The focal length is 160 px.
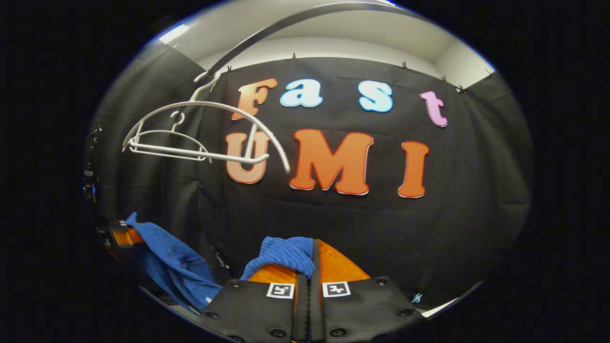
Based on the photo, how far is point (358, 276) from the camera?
7.4 cm

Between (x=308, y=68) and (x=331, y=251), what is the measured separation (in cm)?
106.0

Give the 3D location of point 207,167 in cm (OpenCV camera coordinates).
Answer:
(-61.3, -5.4, 79.9)

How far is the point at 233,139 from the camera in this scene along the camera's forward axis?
763 millimetres

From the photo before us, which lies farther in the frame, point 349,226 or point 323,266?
point 349,226

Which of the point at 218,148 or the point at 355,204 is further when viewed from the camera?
the point at 218,148

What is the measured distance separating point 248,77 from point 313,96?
1.844ft

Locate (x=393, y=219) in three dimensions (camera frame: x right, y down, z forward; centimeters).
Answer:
(39.0, 22.7, 58.5)

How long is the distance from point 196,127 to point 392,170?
43.95 inches

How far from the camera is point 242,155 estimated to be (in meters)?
0.754

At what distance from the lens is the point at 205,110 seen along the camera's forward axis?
0.701 m

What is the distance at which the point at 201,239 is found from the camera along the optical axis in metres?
0.782

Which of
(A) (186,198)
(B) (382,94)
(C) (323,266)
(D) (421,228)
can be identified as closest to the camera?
(C) (323,266)

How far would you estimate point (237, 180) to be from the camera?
75.7cm

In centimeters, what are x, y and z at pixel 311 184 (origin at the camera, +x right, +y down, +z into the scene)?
(2.0, 4.7, 67.0)

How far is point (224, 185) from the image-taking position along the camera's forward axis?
2.556 ft

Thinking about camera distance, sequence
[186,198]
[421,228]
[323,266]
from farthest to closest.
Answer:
[186,198] → [421,228] → [323,266]

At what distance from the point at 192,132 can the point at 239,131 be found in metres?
0.330

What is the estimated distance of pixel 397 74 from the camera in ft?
2.101

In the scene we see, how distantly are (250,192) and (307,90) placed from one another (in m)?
0.691

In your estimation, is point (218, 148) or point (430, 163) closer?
point (430, 163)

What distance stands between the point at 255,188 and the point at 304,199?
25.6 cm

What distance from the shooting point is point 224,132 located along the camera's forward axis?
30.88 inches
